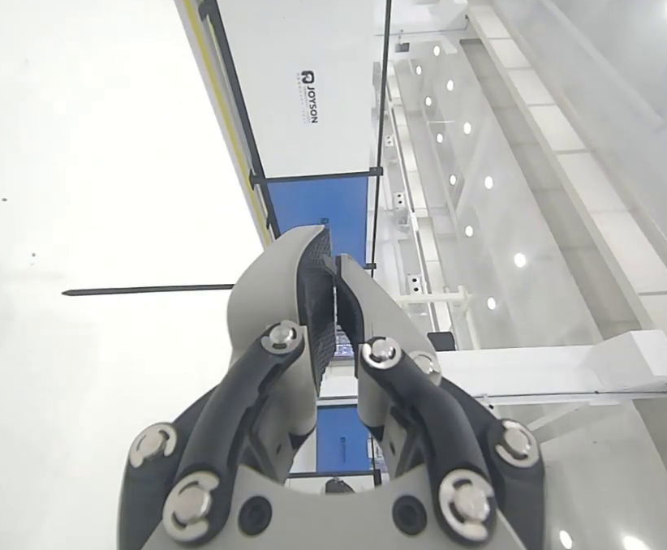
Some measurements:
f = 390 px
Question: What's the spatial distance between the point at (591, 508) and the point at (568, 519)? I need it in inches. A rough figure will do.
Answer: roughly 15 inches

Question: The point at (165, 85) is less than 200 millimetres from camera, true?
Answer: nope

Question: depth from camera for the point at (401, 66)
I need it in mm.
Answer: Looks like 6415 millimetres.

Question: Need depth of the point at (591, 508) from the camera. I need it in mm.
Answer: Estimated at 3329 millimetres.

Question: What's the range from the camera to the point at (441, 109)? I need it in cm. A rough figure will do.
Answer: It's about 583 centimetres away.

